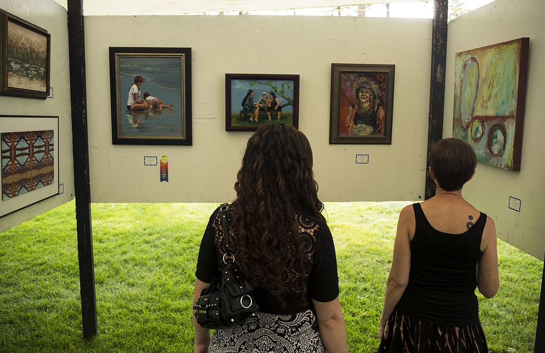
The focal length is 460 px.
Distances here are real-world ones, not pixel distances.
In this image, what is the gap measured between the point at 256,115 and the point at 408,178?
4.56 ft

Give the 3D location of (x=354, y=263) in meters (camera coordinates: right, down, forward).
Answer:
(1.14, 1.20, 6.33)

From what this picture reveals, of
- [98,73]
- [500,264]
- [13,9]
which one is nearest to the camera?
[13,9]

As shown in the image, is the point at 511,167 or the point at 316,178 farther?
the point at 316,178

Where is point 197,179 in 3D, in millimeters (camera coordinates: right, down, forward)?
(-614, 29, 3767)

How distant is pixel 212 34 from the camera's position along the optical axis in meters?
3.58

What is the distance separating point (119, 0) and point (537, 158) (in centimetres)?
463

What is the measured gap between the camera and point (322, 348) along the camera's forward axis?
1906 millimetres

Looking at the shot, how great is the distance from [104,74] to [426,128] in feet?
8.70

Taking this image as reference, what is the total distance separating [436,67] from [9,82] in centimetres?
308

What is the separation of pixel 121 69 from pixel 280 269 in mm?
2502

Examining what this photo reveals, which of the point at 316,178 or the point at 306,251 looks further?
the point at 316,178

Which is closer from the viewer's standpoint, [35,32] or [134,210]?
[35,32]

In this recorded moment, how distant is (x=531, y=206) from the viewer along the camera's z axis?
8.92 ft

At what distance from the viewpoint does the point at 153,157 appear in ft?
12.2

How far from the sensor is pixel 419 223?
7.23ft

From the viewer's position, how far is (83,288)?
150 inches

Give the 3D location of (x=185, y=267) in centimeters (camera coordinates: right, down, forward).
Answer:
(-117, 123, 617)

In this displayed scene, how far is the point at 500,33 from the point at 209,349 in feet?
8.64

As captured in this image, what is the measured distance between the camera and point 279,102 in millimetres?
3648

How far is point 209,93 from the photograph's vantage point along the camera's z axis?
12.0 feet

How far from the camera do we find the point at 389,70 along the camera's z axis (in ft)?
12.1

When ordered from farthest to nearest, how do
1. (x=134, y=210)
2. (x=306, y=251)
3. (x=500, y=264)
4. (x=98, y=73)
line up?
(x=134, y=210)
(x=500, y=264)
(x=98, y=73)
(x=306, y=251)
